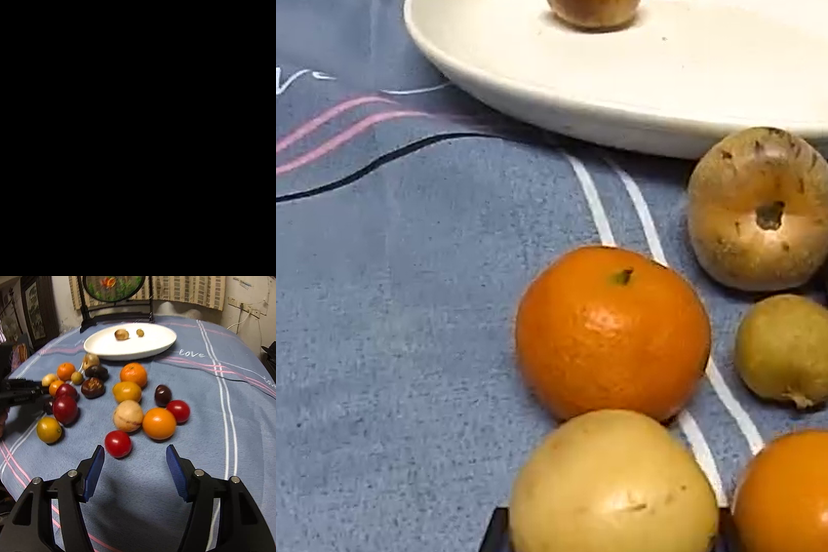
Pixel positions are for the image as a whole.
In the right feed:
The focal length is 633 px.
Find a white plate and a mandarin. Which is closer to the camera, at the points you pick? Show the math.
White plate: pixel (815, 52), depth ≈ 26.8 cm
Mandarin: pixel (612, 334), depth ≈ 12.8 cm
Depths: 12.8 < 26.8
Closer to the camera: mandarin
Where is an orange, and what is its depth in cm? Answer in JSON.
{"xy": [822, 518], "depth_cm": 10.4}
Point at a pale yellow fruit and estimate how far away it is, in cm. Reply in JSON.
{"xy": [615, 510], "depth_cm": 9.9}
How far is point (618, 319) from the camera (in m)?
0.13
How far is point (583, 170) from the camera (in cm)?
19.5
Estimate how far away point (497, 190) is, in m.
0.19
